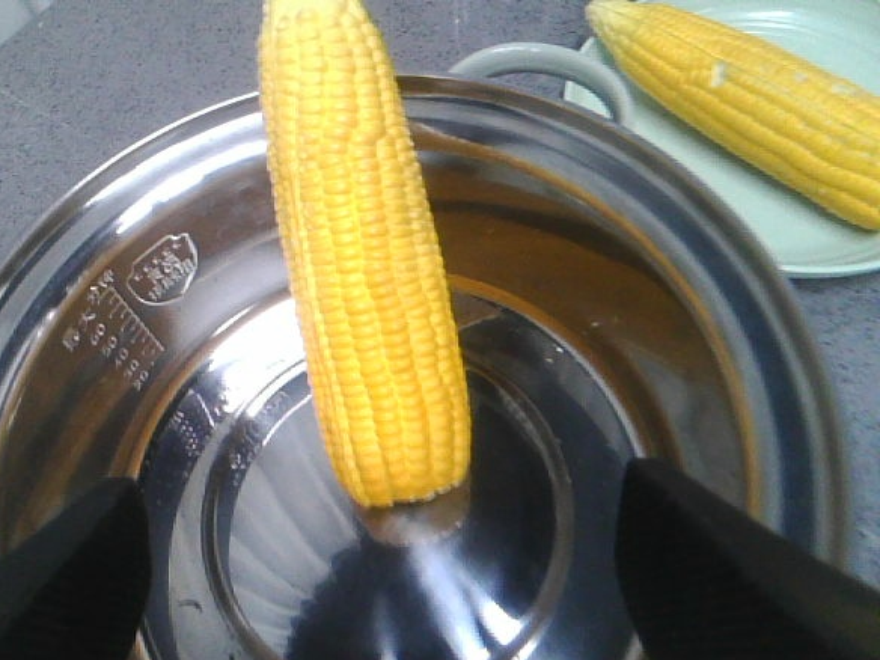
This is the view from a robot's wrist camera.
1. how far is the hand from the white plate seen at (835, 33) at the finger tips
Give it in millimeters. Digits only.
398
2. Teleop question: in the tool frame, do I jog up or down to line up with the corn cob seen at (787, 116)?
up
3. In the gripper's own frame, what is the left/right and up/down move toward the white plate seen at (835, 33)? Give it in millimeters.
right by 241 / up by 75
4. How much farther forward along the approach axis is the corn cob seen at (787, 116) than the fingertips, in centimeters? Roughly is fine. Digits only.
23
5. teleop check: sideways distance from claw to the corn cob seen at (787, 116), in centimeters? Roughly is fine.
right by 18
